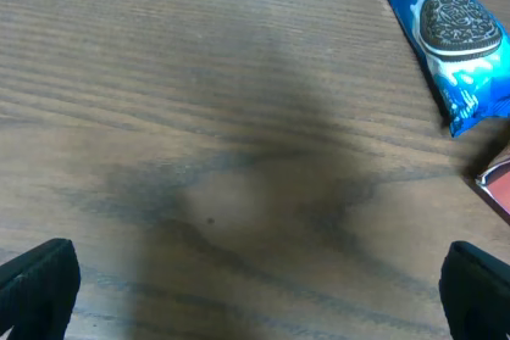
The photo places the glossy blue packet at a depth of twenty centimetres.
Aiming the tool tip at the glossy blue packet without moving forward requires eleven centimetres to the right and one centimetre up.
